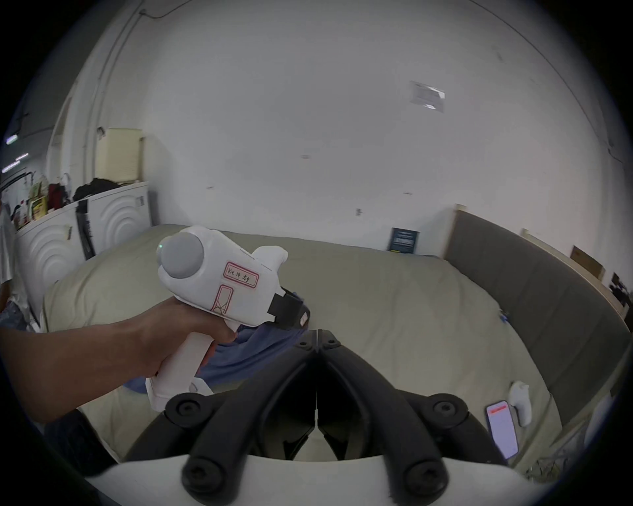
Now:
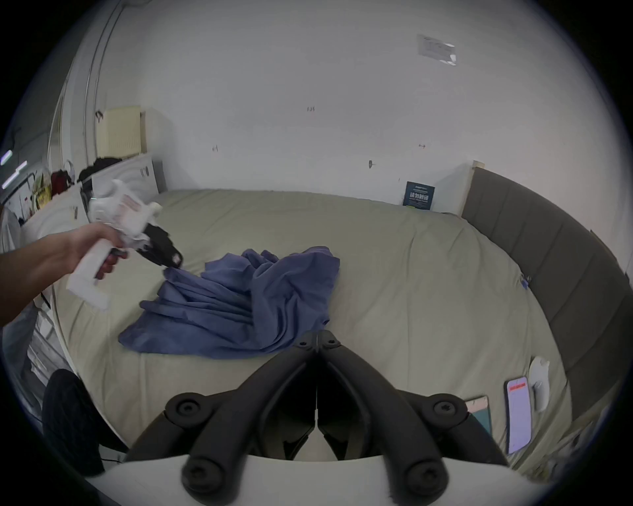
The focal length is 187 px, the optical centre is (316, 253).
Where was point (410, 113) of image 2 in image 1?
[396, 162]
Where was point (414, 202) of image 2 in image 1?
[399, 246]
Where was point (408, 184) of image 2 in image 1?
[394, 230]
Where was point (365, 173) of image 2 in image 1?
[352, 221]
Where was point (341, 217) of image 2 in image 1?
[330, 268]
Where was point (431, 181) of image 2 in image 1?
[415, 226]
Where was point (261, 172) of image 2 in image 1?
[253, 216]
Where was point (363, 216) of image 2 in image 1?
[351, 266]
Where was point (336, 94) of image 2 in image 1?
[328, 144]
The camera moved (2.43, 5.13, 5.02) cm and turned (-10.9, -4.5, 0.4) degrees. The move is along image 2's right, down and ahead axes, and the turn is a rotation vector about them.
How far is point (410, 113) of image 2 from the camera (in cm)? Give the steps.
Same point in image 1: (396, 162)
Lens distortion: too large to triangulate
Depth ≈ 71.0 cm
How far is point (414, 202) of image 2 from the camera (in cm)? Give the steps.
Same point in image 1: (399, 246)
Lens distortion: too large to triangulate
Depth ≈ 96.8 cm
